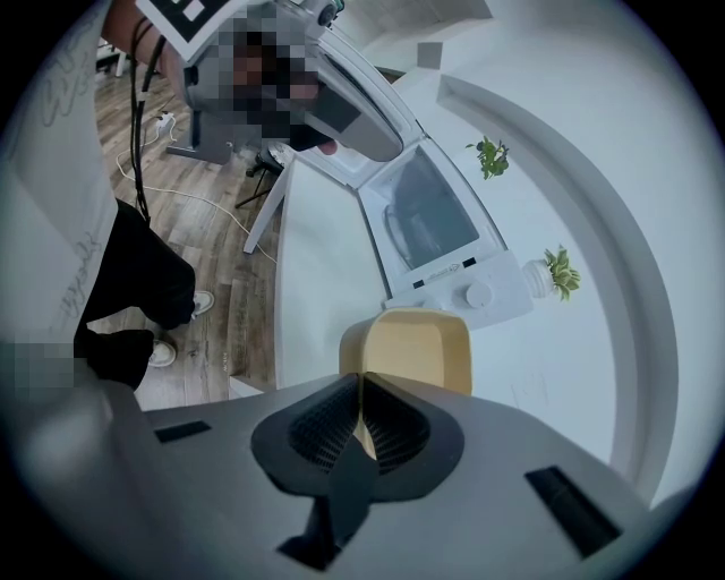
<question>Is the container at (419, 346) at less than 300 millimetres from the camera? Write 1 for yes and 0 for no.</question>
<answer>1</answer>
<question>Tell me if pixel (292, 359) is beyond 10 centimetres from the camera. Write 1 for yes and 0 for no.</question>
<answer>1</answer>
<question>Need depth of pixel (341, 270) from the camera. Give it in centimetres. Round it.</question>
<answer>It's 30 centimetres away.</answer>
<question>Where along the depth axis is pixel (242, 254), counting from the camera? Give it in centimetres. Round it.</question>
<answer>87 centimetres or so.</answer>
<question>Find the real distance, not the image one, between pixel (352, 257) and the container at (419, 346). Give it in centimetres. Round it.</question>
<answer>Close to 23 centimetres.</answer>
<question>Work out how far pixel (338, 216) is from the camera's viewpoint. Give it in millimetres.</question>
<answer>Pixel (338, 216) sits about 359 millimetres away.</answer>
